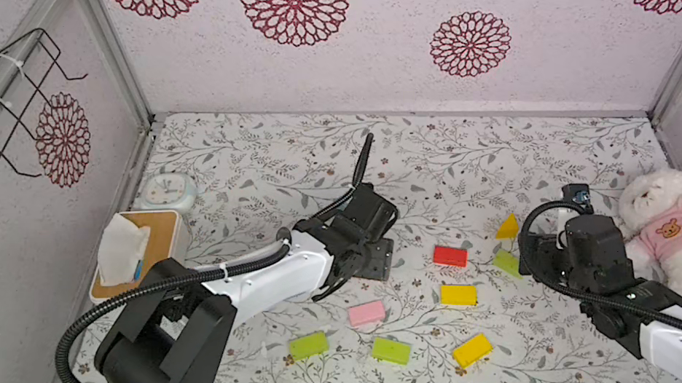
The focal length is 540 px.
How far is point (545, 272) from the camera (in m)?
0.786
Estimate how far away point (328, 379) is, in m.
0.866
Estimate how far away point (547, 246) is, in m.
0.776
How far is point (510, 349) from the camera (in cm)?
89.7
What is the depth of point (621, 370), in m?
0.878
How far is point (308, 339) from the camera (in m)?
0.912
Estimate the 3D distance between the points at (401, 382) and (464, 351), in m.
0.115
